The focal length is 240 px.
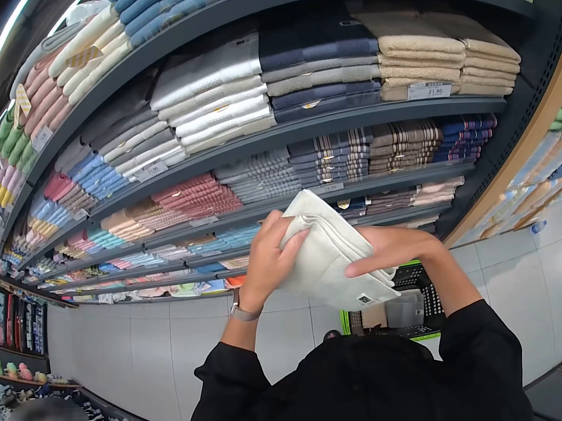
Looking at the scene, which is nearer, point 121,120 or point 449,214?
point 121,120

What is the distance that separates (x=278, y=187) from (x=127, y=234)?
63.9cm

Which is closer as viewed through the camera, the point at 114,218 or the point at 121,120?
the point at 121,120

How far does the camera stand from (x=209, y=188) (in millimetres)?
605

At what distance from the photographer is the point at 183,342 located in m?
1.671

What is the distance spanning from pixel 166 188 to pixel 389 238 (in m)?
0.545

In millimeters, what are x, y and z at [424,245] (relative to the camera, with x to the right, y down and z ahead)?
(195, 46, 286)

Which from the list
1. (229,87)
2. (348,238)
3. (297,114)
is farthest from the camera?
(297,114)

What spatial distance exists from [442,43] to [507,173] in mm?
479

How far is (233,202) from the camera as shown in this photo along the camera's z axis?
718 millimetres

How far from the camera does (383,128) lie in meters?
0.488

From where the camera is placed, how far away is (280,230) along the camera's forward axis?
340mm

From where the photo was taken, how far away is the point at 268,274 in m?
0.339

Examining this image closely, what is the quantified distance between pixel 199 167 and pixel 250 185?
163 mm

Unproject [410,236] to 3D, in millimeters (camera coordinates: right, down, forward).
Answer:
(176, 34, 296)

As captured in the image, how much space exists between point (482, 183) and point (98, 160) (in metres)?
1.104

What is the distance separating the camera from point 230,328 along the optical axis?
1.190 feet

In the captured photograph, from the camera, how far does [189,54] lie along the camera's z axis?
41.9 cm

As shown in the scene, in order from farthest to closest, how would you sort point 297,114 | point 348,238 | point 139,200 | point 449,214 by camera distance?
point 449,214, point 139,200, point 297,114, point 348,238

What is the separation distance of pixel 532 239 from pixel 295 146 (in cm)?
205.5

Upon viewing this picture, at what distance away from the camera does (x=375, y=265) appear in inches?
11.29

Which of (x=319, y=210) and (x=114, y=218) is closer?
(x=319, y=210)

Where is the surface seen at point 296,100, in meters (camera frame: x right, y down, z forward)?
(0.024, -0.206, 0.417)
